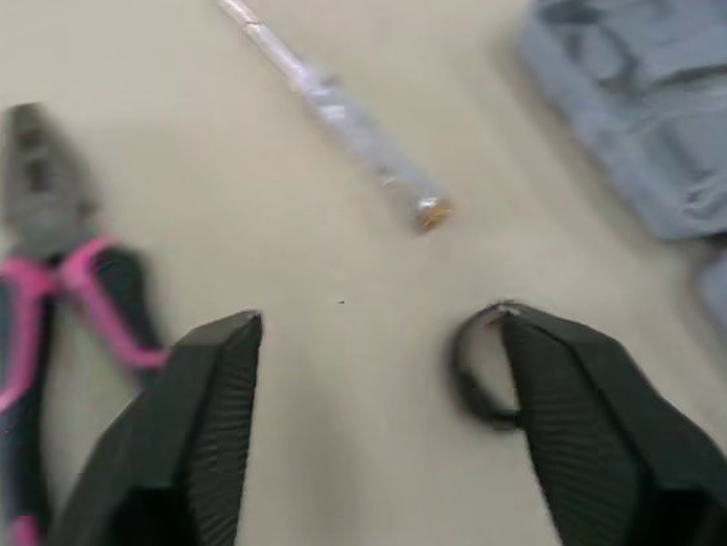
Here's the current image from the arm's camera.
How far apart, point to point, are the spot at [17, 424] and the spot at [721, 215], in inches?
Approximately 9.6 in.

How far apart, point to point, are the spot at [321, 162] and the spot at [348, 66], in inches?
Approximately 1.7 in.

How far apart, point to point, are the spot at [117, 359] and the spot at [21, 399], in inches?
Approximately 1.0 in.

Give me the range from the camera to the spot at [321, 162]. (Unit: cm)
It's about 18.1 cm away.

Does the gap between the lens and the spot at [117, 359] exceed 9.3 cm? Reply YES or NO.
YES

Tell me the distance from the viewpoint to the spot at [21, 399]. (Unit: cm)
13.1 cm.

